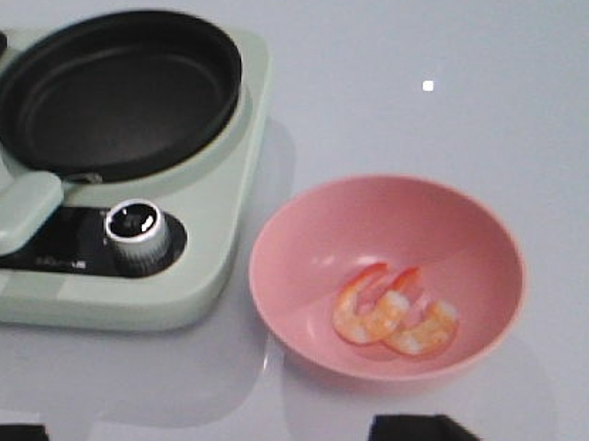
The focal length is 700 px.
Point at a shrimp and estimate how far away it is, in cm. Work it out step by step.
Position in the image: (415, 341)
Opposite edges: (401, 352), (454, 310)
Apparent size = sqrt((454 - 401)**2 + (352 - 310)**2) = 68 px
Real size ~ 3.7 cm
Depth = focal length * real size / apparent size = 700 * 3.7 / 68 = 38.1 cm
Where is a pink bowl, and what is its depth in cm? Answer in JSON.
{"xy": [342, 226], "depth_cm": 39.6}
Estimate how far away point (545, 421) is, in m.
0.350
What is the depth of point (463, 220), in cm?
37.6
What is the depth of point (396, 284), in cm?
39.0
